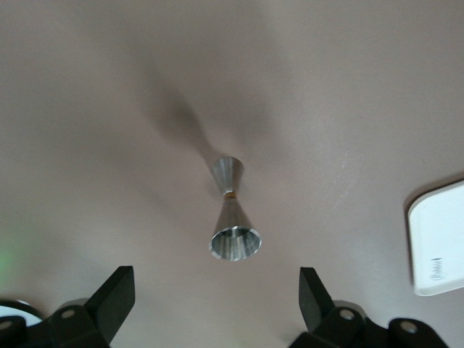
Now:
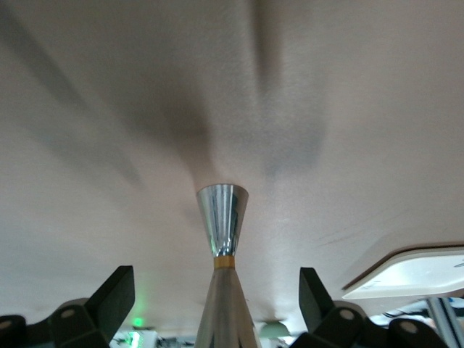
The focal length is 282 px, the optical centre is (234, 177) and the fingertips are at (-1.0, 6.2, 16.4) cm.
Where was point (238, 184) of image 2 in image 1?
[232, 156]
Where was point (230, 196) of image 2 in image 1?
[229, 162]
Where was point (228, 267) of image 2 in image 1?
[229, 197]
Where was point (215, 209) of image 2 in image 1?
[221, 170]
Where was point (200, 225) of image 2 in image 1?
[218, 194]
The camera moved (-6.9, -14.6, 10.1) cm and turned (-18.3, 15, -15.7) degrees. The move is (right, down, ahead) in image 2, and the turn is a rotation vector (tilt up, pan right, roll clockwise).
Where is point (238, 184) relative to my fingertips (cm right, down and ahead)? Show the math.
Same point in image 1: (232, 156)
Lens distortion: small
Corrected for the turn = (232, 156) rotated by (18.3, -15, 15.7) degrees = (173, 47)
Disparity in y = 47 - 184 = -137 px
Pixels from centre = 47 - 177 = -130 px
Depth = (focal length * move down - pixels from centre * move ahead) / disparity = (282 * (-14.6) - (-130) * 10.1) / (-137) = (-4117.2 - (-1313)) / (-137) = -2804.2 / (-137) = 20.5 cm
Right of the camera = (x - centre x) * depth / focal length = (238 - 234) * 20.5 / 282 = 0.3 cm
Down from the camera = (y - centre y) * depth / focal length = (184 - 177) * 20.5 / 282 = 0.5 cm
From the fingertips = (right, down, depth) - fingertips = (0.3, 0.5, 20.5) - (-1.0, 6.2, 16.4) = (1.3, -5.7, 4.1) cm
Would closing now pinch that exact spot? no
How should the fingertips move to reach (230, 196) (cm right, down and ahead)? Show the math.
Same point in image 1: (229, 162)
Lens distortion: small
Corrected for the turn = (229, 162) rotated by (18.3, -15, 15.7) degrees = (168, 53)
Disparity in y = 53 - 196 = -143 px
Pixels from centre = 53 - 177 = -124 px
Depth = (focal length * move down - pixels from centre * move ahead) / disparity = (282 * (-14.6) - (-124) * 10.1) / (-143) = (-4117.2 - (-1252.4)) / (-143) = -2864.8 / (-143) = 20.0 cm
Right of the camera = (x - centre x) * depth / focal length = (230 - 234) * 20.0 / 282 = -0.3 cm
Down from the camera = (y - centre y) * depth / focal length = (196 - 177) * 20.0 / 282 = 1.3 cm
From the fingertips = (right, down, depth) - fingertips = (-0.3, 1.3, 20.0) - (-1.0, 6.2, 16.4) = (0.7, -4.9, 3.6) cm
Would closing now pinch that exact spot? no
